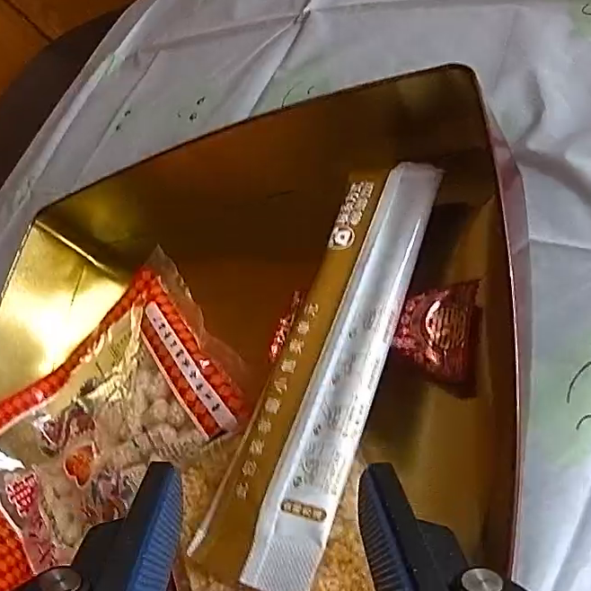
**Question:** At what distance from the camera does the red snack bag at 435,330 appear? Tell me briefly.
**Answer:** Roughly 18.3 cm.

